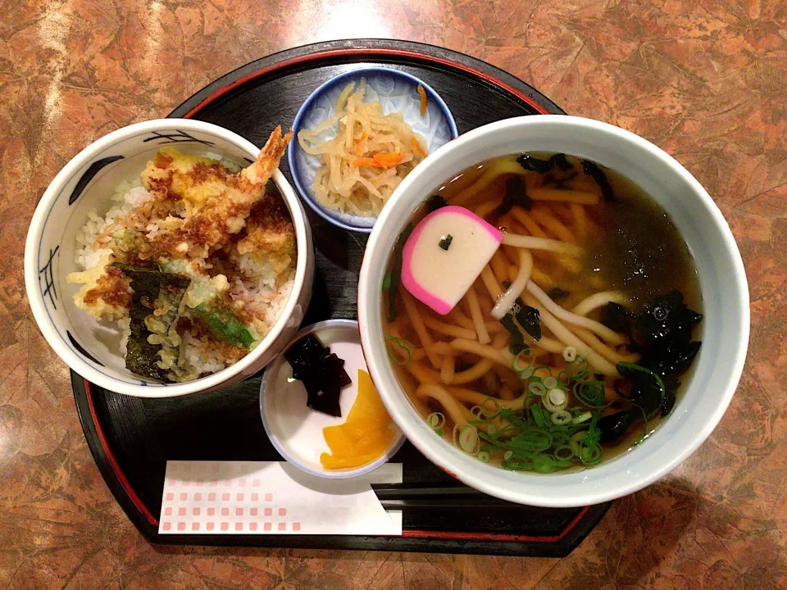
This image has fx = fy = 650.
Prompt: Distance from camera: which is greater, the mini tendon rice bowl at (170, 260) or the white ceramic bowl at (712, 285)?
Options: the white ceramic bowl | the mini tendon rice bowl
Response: the mini tendon rice bowl

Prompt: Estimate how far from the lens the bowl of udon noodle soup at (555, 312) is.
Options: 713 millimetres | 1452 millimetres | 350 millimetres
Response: 350 millimetres

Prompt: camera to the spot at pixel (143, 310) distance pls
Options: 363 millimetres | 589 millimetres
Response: 363 millimetres

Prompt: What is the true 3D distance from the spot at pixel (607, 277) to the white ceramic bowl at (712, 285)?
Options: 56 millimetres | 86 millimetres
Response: 56 millimetres

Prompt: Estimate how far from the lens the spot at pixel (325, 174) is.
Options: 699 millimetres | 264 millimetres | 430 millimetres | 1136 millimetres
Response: 430 millimetres

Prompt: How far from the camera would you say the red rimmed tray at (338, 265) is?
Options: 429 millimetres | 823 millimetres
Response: 429 millimetres

